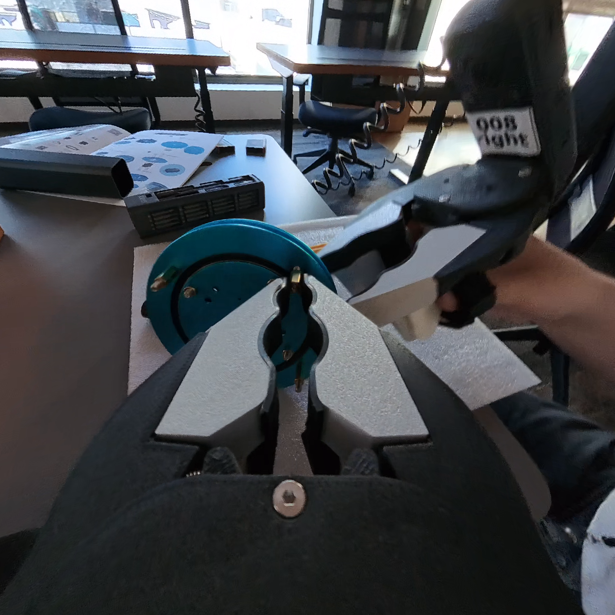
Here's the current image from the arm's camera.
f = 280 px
Would the long black tube at (52, 173) be farther from the viewpoint than the blue metal wheel at (217, 278)?
a: Yes b: No
a
Which of these is closer to the viewer: the vented black case at (195, 206) or the spot at pixel (573, 26)?
a: the vented black case at (195, 206) b: the spot at pixel (573, 26)
a
Am I right that the spot at pixel (469, 459) is closer to the camera than the spot at pixel (606, 600), or not?
a: Yes b: No
a
If I'm looking through this camera, how far away is the spot at pixel (266, 48)?
a: 709 mm b: 1387 mm
b
